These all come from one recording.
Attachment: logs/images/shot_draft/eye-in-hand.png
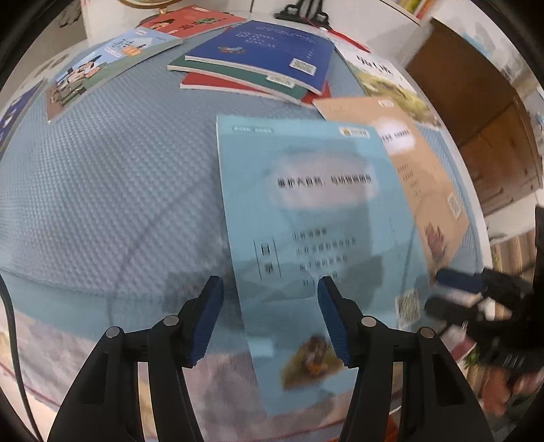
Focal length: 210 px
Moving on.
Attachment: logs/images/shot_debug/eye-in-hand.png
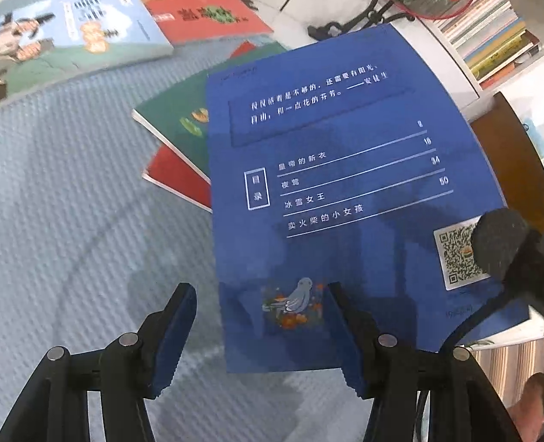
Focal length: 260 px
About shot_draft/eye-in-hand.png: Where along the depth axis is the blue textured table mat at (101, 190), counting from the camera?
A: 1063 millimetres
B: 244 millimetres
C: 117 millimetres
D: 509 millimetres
C
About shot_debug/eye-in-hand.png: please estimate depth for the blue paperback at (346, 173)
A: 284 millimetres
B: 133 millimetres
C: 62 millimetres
B
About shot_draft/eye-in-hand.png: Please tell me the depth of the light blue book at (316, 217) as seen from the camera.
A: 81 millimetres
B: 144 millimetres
B
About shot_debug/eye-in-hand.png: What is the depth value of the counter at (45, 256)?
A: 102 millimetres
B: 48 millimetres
A
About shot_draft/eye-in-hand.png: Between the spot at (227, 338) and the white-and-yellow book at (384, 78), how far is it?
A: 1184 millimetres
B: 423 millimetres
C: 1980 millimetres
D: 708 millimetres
B
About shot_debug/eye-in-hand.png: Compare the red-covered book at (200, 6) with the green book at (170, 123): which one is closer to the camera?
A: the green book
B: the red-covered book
A
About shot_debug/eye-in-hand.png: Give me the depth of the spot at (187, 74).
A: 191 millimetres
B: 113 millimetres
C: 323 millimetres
A
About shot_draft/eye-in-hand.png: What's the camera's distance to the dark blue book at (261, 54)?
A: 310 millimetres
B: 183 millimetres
B
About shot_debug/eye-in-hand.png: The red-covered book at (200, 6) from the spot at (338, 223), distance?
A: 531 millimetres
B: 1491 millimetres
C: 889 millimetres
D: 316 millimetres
D
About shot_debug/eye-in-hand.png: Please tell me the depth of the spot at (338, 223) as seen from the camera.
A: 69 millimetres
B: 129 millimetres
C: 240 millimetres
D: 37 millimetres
B
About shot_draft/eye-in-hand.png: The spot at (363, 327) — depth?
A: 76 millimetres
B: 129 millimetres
A
